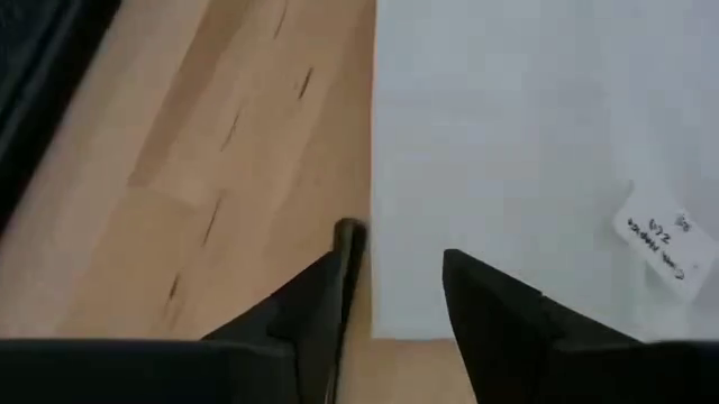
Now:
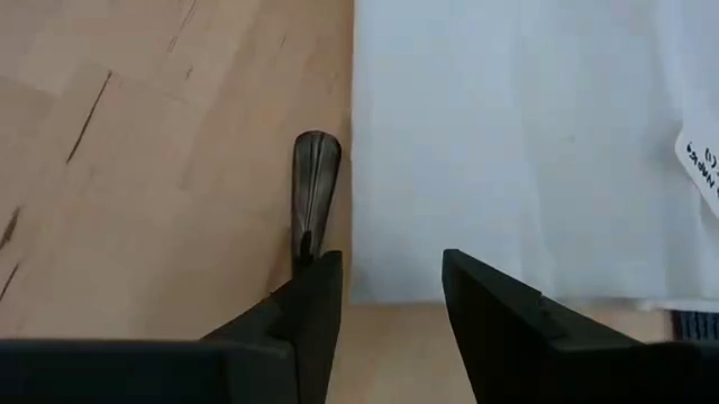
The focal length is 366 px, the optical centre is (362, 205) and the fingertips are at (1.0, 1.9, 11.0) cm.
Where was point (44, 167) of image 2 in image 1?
[189, 251]
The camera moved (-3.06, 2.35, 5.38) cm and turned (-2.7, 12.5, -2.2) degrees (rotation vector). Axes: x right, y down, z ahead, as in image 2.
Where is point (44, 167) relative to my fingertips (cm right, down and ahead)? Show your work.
In image 1: (189, 251)
Lens distortion: small
With the camera's turn undone = (189, 251) rotated by (2.7, -12.5, 2.2) degrees = (78, 230)
Shift in y = 230 - 167 = 63 px
Pixels from centre = 230 - 205 = 25 px
Depth = (focal length * move down - pixels from centre * move ahead) / shift = (366 * 2.35 - 25 * 5.38) / 63 = (860.1 - 134.5) / 63 = 725.6 / 63 = 11.5 cm
Right of the camera ≈ -10.2 cm
Down from the camera ≈ -1.2 cm
From the fingertips = (right, down, depth) - fingertips = (-10.2, -1.2, 11.5) - (1.0, 1.9, 11.0) = (-11.2, -3.1, 0.5) cm
If I closed now, would that point be between the fingertips? no
